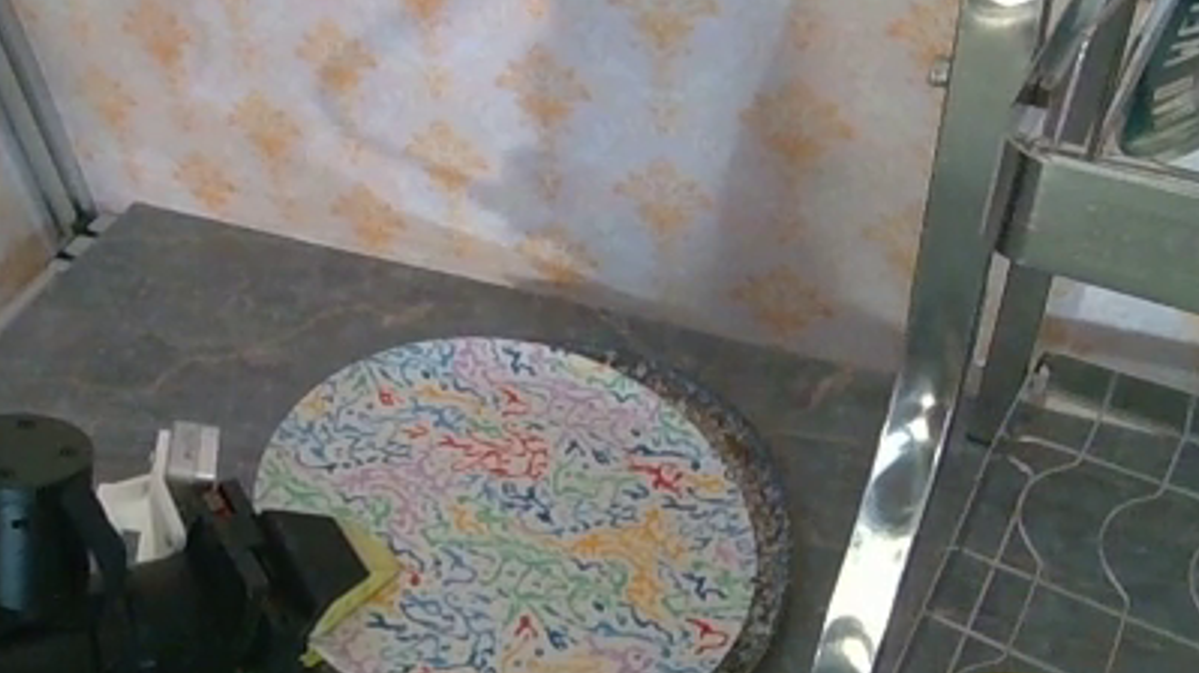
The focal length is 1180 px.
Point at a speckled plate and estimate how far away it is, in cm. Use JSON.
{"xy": [572, 503], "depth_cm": 61.7}
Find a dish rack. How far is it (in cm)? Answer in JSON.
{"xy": [1146, 545], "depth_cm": 53.3}
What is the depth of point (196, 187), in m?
0.89
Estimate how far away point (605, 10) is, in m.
0.62
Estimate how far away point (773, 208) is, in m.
0.66
